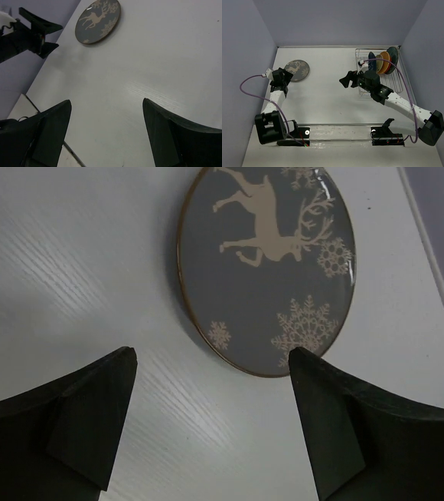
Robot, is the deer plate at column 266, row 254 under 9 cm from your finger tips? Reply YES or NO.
NO
